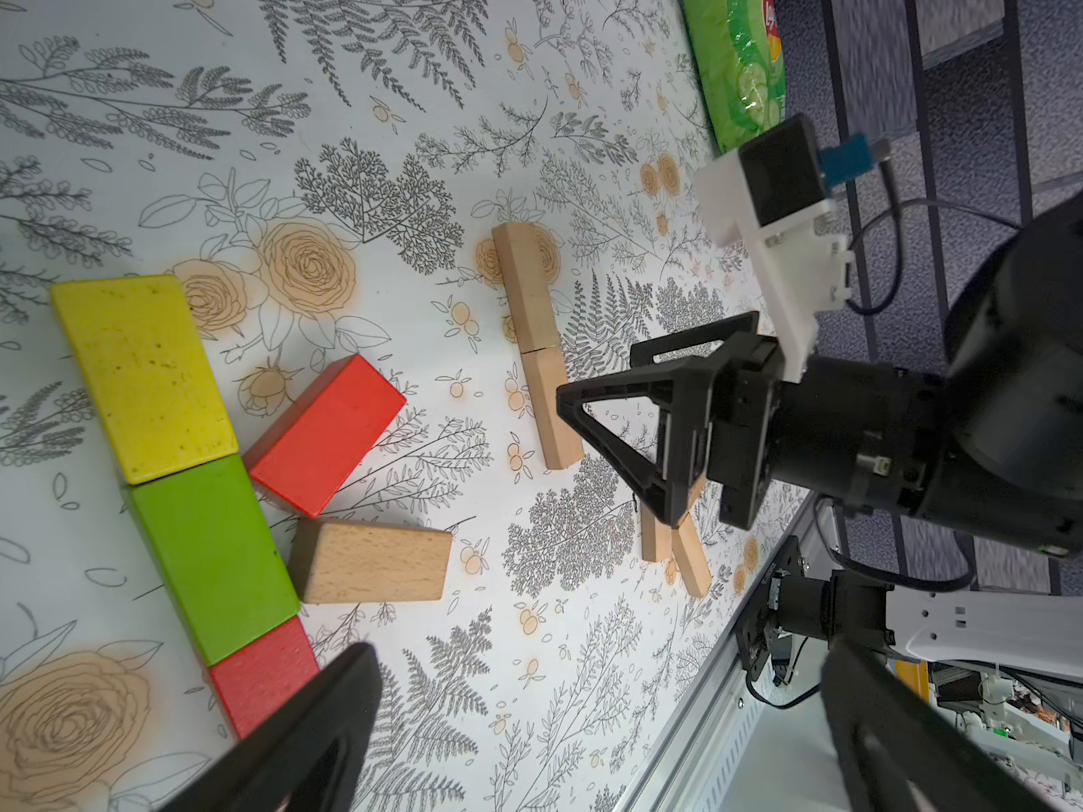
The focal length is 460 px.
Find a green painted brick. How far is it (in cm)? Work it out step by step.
Location: (197, 511)
Opposite edges: (180, 472), (254, 640)
Apparent span = √((254 − 180)² + (640 − 472)²) = 184 px
Actual span ≈ 6.0 cm
Distance from the camera = focal length × actual span / apparent span = 460 × 6.0 / 184 = 15.0 cm
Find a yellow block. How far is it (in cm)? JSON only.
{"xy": [129, 325], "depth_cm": 14.2}
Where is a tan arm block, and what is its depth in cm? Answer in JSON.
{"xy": [513, 235], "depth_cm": 28.1}
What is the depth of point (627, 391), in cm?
20.0
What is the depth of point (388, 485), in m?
0.228
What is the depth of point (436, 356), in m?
0.252
